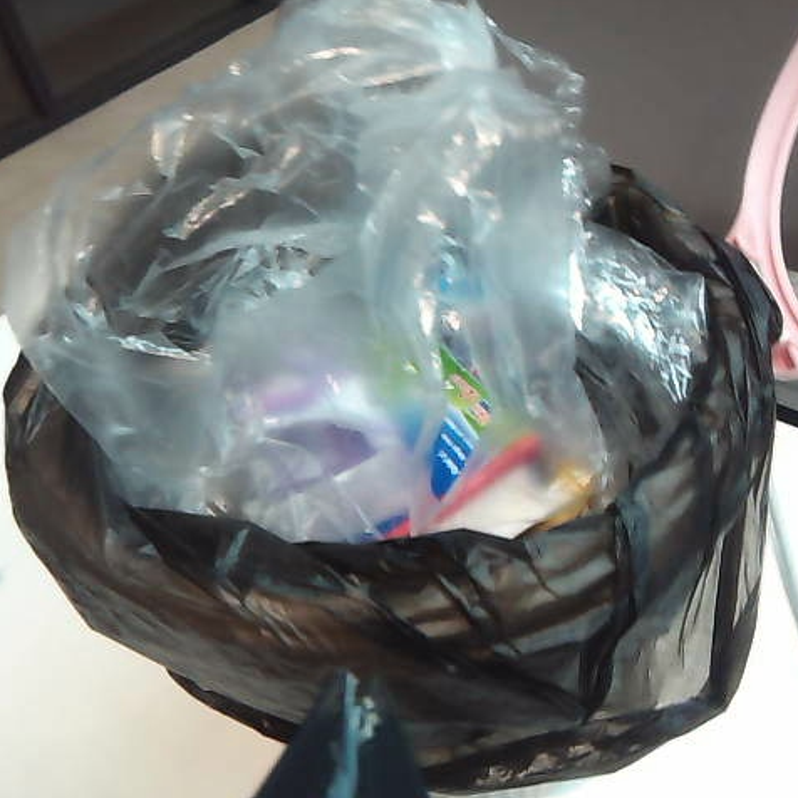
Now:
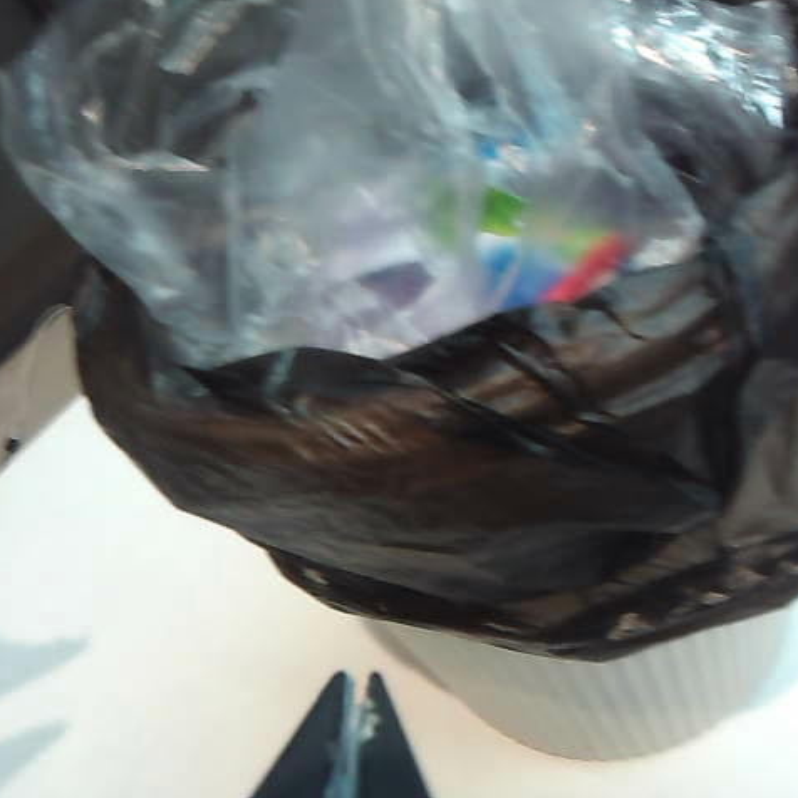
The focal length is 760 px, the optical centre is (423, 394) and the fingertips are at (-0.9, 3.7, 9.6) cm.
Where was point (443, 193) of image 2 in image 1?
[408, 420]
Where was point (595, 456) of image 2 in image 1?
[498, 680]
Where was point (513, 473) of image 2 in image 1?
[426, 684]
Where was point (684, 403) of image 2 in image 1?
[576, 646]
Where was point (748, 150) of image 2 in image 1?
[652, 397]
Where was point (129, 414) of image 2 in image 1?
[68, 548]
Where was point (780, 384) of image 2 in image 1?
[646, 631]
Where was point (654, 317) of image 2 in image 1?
[565, 575]
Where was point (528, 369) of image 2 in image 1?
[458, 602]
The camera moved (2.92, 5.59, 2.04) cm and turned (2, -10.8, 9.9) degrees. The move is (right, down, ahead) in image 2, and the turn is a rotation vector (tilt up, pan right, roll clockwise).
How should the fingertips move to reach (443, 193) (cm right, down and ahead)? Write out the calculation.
In image 1: (408, 420)
Lens distortion: small
With the camera's turn undone = (408, 420) rotated by (-2, 10.8, -9.9) degrees = (559, 437)
Disparity in y = 437 - 193 = 244 px
Pixels from centre = 437 - 394 = 43 px
Depth = (focal length · move down - pixels from centre · move ahead) / disparity = (760 · 5.59 - 43 · 2.04) / 244 = (4248.4 - 87.72) / 244 = 4160.68 / 244 = 17.1 cm
Right of the camera = (x - centre x) · depth / focal length = (443 - 423) · 17.1 / 760 = 0.5 cm
Down from the camera = (y - centre y) · depth / focal length = (193 - 394) · 17.1 / 760 = -4.5 cm
Offset = (right, down, depth) - fingertips = (0.5, -4.5, 17.1) - (-0.9, 3.7, 9.6) = (1.4, -8.2, 7.5) cm
Would closing now pinch that exact spot? no
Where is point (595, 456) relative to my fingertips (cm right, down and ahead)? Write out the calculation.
In image 1: (498, 680)
Lens distortion: small
With the camera's turn undone = (498, 680) rotated by (-2, 10.8, -9.9) degrees = (703, 693)
Disparity in y = 693 - 456 = 237 px
Pixels from centre = 693 - 394 = 299 px
Depth = (focal length · move down - pixels from centre · move ahead) / disparity = (760 · 5.59 - 299 · 2.04) / 237 = (4248.4 - 609.96) / 237 = 3638.44 / 237 = 15.4 cm
Right of the camera = (x - centre x) · depth / focal length = (595 - 423) · 15.4 / 760 = 3.5 cm
Down from the camera = (y - centre y) · depth / focal length = (456 - 394) · 15.4 / 760 = 1.3 cm
Offset = (right, down, depth) - fingertips = (3.5, 1.3, 15.4) - (-0.9, 3.7, 9.6) = (4.4, -2.4, 5.8) cm
Would closing now pinch that exact spot? no
